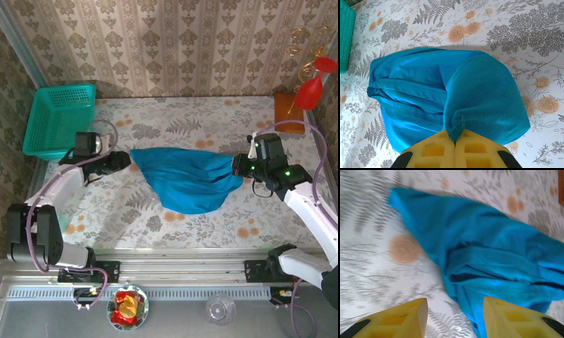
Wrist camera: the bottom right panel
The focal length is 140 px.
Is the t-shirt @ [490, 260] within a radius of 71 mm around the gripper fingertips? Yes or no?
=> no
